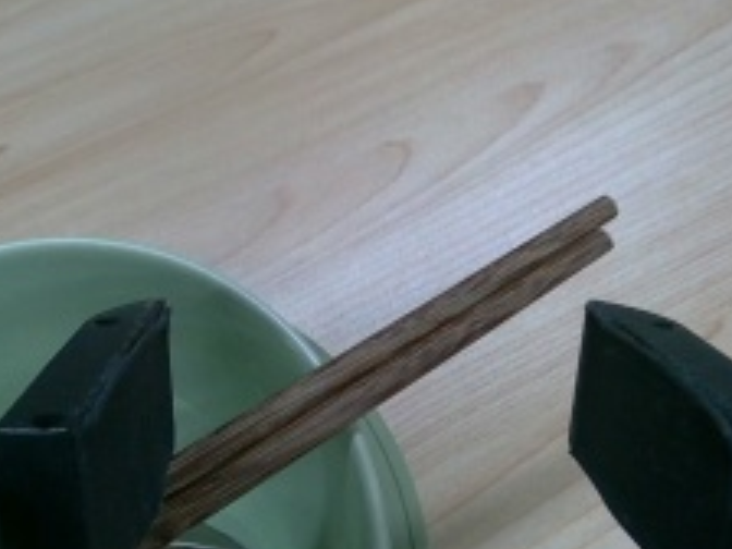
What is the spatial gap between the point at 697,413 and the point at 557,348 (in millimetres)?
127

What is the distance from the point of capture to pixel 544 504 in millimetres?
182

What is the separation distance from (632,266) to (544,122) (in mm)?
55

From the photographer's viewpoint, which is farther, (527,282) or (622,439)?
(527,282)

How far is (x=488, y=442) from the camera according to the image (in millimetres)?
189

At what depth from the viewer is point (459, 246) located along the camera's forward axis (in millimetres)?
214

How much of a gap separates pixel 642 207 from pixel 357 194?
0.281 feet

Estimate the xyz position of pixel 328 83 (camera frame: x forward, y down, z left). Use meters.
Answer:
(0.239, -0.063, 0.013)

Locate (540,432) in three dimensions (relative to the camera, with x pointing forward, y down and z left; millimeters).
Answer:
(191, 42, -46)

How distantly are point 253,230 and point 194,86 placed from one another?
0.059 meters

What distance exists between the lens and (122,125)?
0.751 ft

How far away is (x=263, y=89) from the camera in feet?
0.778

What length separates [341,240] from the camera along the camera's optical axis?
0.214 m

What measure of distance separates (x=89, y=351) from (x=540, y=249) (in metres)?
0.080

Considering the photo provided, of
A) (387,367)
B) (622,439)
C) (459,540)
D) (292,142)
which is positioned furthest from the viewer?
(292,142)

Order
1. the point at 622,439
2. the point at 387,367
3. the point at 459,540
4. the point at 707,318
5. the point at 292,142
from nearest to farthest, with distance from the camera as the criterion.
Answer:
the point at 622,439 → the point at 387,367 → the point at 459,540 → the point at 707,318 → the point at 292,142

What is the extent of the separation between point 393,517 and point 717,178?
0.145m

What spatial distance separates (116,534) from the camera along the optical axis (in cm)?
7.4

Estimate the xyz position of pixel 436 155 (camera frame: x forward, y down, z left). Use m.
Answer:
(0.228, -0.037, -0.021)

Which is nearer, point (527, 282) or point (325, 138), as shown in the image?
point (527, 282)

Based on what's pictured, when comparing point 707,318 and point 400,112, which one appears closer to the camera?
point 707,318

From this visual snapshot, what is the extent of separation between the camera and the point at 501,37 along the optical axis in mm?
250

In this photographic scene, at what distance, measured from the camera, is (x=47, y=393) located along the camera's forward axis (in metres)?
0.072
